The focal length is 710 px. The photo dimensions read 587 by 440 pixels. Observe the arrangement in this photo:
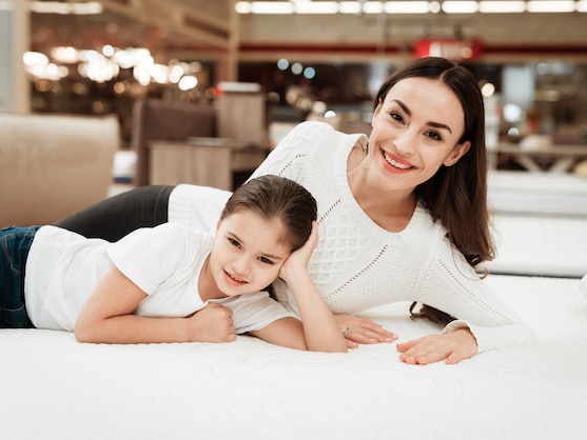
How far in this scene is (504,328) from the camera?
163 cm

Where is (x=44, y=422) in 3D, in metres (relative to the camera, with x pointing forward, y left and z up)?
(1.06, 0.37, -0.30)

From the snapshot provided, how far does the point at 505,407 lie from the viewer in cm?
119

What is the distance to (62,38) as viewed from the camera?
6566mm

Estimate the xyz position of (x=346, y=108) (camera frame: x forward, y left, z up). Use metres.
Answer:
(12.67, -0.94, 1.99)

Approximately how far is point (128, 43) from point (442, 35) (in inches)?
230

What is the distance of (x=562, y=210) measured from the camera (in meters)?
4.26

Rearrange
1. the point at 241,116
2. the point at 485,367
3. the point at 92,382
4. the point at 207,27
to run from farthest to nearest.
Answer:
the point at 207,27
the point at 241,116
the point at 485,367
the point at 92,382

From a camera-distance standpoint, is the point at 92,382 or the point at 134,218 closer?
the point at 92,382

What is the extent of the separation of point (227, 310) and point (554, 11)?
11.3 meters

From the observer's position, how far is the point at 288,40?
12471 millimetres

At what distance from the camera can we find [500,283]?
234cm

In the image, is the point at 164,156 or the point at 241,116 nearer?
the point at 164,156

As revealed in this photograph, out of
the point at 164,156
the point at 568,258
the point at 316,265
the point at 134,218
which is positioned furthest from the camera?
the point at 164,156

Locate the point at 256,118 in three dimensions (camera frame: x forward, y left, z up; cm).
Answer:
(540, 28, 77)

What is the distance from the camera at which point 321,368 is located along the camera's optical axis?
53.6 inches

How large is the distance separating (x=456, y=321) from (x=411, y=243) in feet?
0.69

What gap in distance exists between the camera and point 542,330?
5.94 feet

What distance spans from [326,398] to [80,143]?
2.19 metres

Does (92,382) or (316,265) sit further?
(316,265)

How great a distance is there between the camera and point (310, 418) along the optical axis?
3.61 feet

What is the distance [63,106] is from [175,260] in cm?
588

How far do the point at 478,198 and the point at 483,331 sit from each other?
0.33 m
